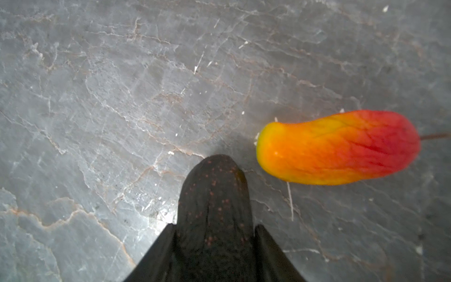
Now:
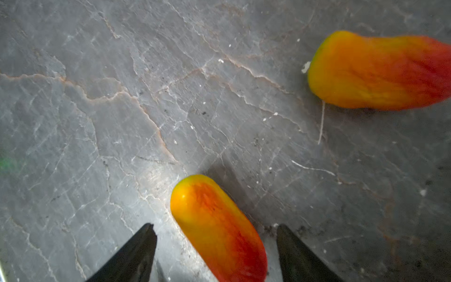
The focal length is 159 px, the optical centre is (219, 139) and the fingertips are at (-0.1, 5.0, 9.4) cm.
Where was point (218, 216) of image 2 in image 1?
out of view
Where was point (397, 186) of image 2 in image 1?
[389, 249]
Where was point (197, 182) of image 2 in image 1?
out of view
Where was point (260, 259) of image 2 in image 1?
out of view
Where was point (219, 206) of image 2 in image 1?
out of view
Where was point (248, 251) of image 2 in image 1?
out of view
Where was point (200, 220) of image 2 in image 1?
out of view
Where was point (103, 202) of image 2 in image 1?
out of view
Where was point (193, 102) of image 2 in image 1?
[152, 204]
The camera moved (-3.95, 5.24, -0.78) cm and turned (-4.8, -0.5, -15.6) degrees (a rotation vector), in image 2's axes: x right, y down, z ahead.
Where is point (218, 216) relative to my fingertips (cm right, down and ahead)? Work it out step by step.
In image 1: out of view, so can't triangulate
Estimated depth ≈ 10.1 cm
Right of the camera ≈ 0.0 cm
Down from the camera ≈ 4.6 cm
Offset = (right, down, depth) − fingertips = (0.0, 4.6, 10.1) − (-0.1, 5.0, 9.4) = (0.1, -0.4, 0.7) cm
Between the fingers? maybe
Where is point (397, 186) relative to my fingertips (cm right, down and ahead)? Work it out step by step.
In image 1: (389, 249)
Lens distortion: small
With the camera's turn undone = (389, 249) rotated by (4.8, 0.5, 15.6) degrees = (349, 270)
Disparity in y = 270 − 186 = 84 px
Pixels from centre = 270 − 139 = 131 px
Depth = (focal length × move down − pixels from centre × move ahead) / disparity = (159 × 5.24 − 131 × (-0.78)) / 84 = (833.16 − (-102.18)) / 84 = 935.34 / 84 = 11.1 cm
Right of the camera ≈ 12.5 cm
Down from the camera ≈ 3.0 cm
Offset = (right, down, depth) − fingertips = (12.5, 3.0, 11.1) − (-0.1, 5.0, 9.4) = (12.6, -2.0, 1.7) cm
Between the fingers? no
